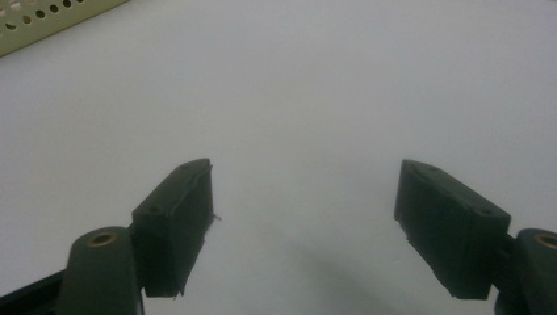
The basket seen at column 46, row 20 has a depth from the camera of 31cm.
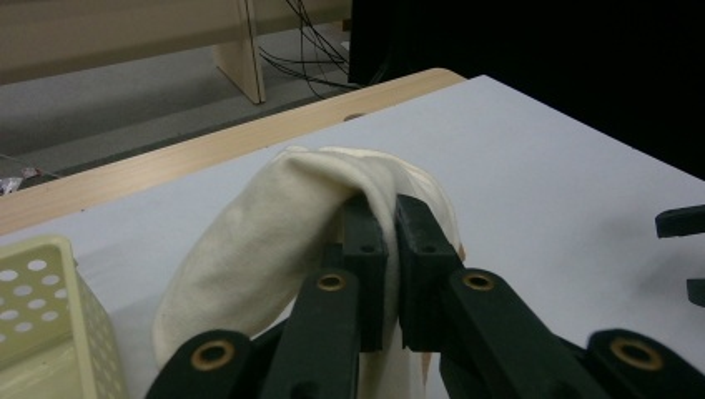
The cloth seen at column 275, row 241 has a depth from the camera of 11cm.
